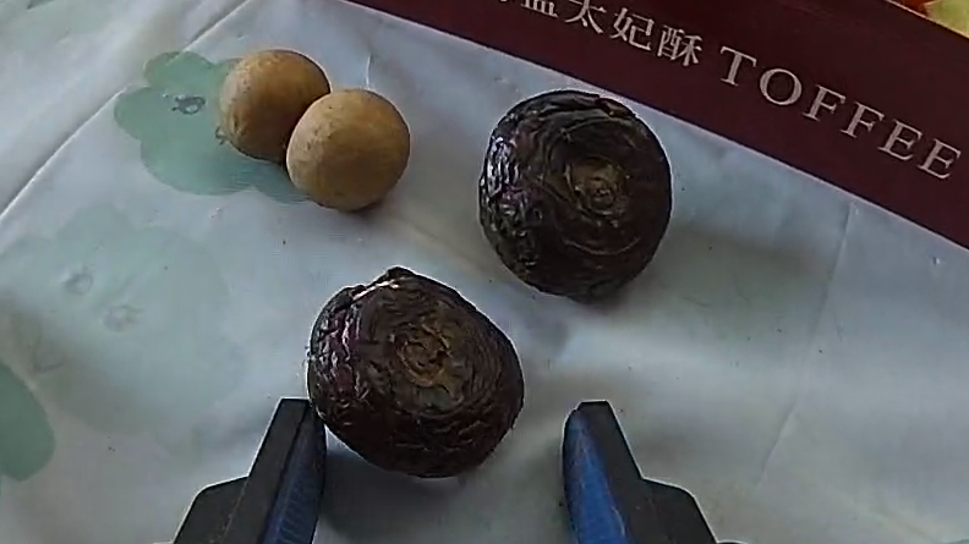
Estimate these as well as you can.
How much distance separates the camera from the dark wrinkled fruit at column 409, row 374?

0.112 m

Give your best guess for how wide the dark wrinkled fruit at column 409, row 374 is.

0.035 m

